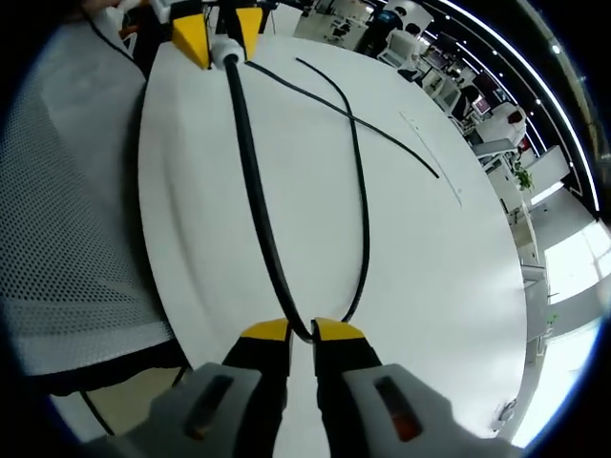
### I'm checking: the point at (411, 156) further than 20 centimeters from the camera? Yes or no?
yes

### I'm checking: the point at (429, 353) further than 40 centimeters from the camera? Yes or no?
no

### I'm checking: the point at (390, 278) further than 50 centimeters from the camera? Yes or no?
no

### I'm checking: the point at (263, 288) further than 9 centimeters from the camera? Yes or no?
yes

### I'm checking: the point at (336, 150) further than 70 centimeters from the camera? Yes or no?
no

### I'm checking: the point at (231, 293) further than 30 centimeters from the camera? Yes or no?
no

